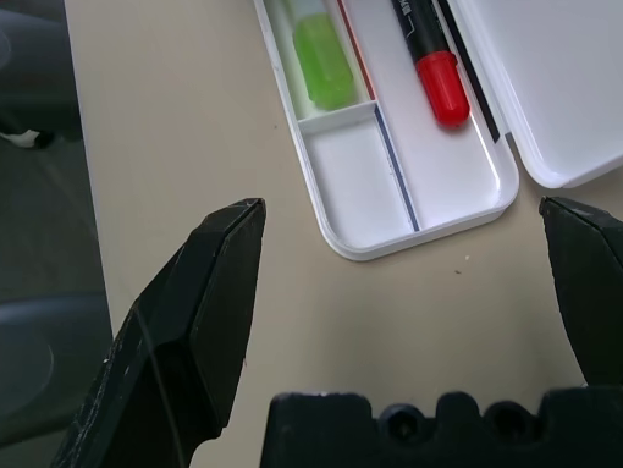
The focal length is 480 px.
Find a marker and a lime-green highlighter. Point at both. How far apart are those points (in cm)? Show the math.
Marker: pixel (435, 60), depth ≈ 20.9 cm
Lime-green highlighter: pixel (315, 38), depth ≈ 20.4 cm
Gap in the image plane ≈ 5.2 cm
Depth gap = 20.9 - 20.4 = 0.5 cm
Distance = √(gap in the image plane² + depth gap²) = √(5.2² + 0.5²) = 5.2 cm
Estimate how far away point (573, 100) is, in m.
0.180
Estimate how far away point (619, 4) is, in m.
0.159
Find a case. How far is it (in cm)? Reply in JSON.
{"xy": [602, 60], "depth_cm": 16.7}
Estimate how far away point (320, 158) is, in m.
0.208
